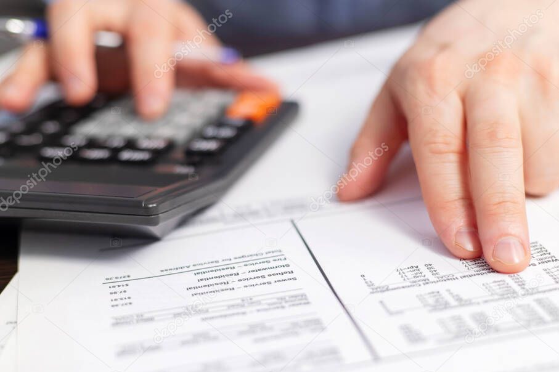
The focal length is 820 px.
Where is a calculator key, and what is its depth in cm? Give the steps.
Location: (205, 146)
Edges: (187, 148), (225, 145)
Span in pixels = sqrt((225 - 187)^2 + (148 - 145)^2) = 38 px
Real span ≈ 1.4 cm
Distance = focal length * real span / span in pixels = 820 * 1.4 / 38 = 30.2 cm
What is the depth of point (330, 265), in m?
0.254
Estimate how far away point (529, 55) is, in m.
0.303
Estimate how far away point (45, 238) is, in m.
0.276
